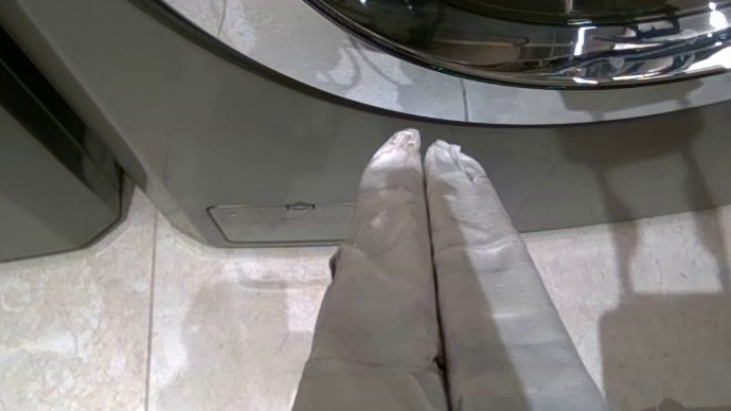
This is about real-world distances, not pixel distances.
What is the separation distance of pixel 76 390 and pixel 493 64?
540mm

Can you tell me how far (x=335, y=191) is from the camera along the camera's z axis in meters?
0.56

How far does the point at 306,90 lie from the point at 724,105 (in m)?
0.29

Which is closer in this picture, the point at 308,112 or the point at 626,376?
the point at 308,112

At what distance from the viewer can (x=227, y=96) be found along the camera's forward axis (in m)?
0.40

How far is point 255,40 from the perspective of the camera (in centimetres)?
33.2

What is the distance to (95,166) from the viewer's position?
641 millimetres

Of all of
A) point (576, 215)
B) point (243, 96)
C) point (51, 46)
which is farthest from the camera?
point (576, 215)

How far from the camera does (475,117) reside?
1.367ft

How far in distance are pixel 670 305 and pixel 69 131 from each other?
0.60 metres

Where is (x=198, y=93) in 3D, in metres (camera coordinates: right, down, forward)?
(-0.095, -0.064, 0.395)

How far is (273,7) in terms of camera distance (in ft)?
1.01

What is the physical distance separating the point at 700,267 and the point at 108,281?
2.018ft

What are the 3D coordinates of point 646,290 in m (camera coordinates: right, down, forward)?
(0.289, 0.087, 0.712)

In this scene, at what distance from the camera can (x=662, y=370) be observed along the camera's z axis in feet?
2.25

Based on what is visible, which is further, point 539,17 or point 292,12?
point 539,17

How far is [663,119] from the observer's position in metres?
0.48

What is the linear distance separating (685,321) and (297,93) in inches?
19.97

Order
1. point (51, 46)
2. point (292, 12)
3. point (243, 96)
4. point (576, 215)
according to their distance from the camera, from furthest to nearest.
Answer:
point (576, 215) > point (243, 96) > point (51, 46) > point (292, 12)

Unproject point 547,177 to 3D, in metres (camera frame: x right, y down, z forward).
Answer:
(0.149, -0.023, 0.569)

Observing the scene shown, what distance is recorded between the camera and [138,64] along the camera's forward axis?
0.36 meters

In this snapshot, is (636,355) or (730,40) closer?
(730,40)

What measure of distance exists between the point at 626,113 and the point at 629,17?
0.07 meters
